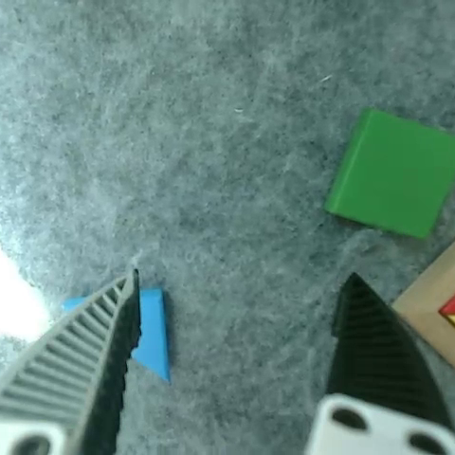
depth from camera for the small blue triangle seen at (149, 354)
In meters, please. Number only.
0.151

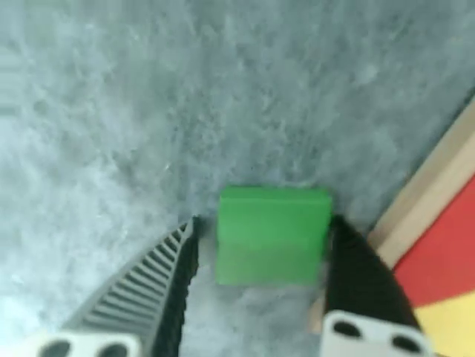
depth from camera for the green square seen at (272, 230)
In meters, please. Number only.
0.105

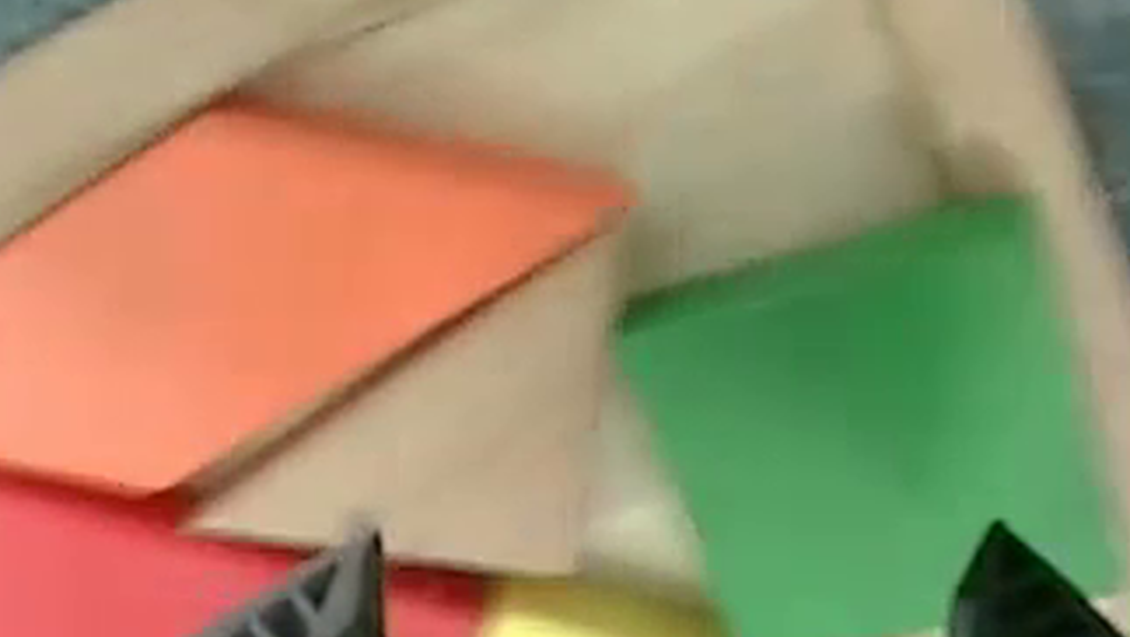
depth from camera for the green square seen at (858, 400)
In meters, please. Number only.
0.129

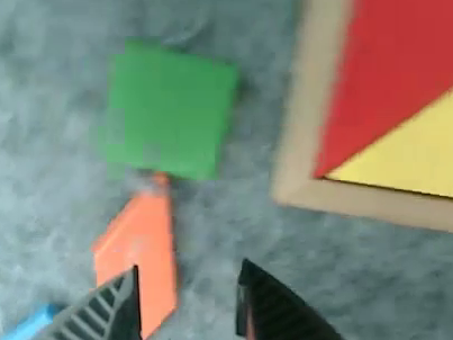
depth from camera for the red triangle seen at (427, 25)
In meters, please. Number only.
0.129

